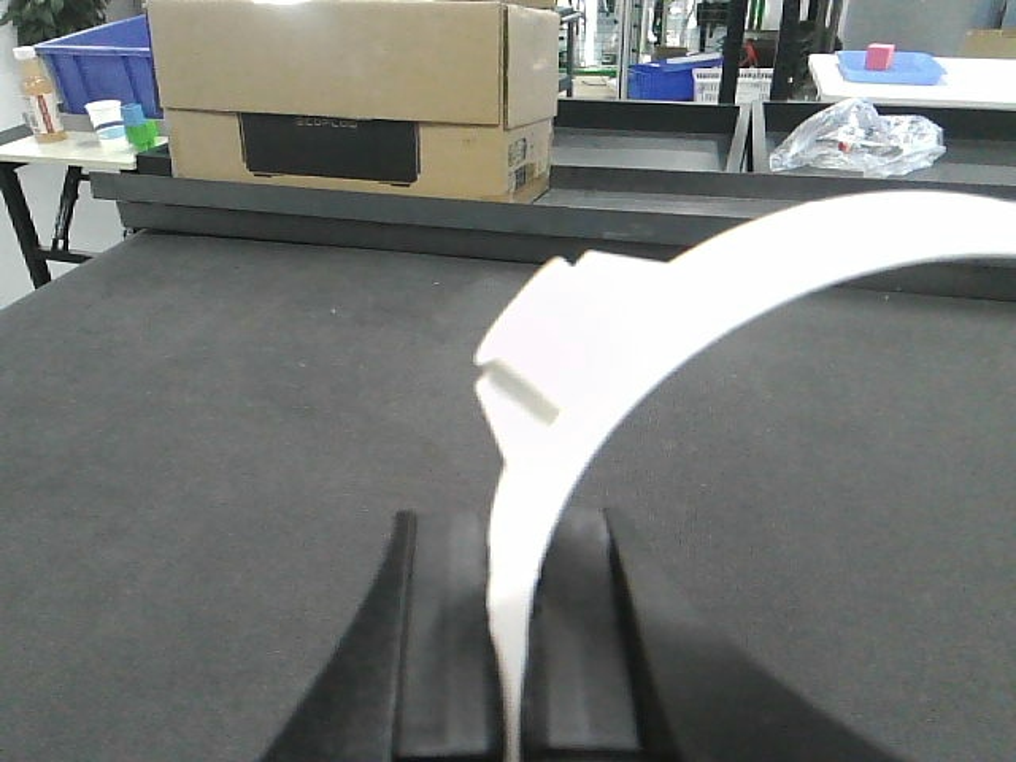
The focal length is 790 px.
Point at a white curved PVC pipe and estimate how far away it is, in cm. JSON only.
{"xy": [594, 332], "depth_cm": 10.2}
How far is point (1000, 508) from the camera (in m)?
0.566
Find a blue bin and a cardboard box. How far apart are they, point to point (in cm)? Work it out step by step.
Blue bin: pixel (103, 62), depth ≈ 162.3 cm
Cardboard box: pixel (386, 96), depth ≈ 92.6 cm
Gap in the image plane ≈ 74.3 cm
Depth gap = 162.3 − 92.6 = 69.7 cm
Total distance = √(gap in the image plane² + depth gap²) = √(74.3² + 69.7²) = 101.9 cm
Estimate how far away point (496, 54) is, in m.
0.878
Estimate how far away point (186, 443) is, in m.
0.660
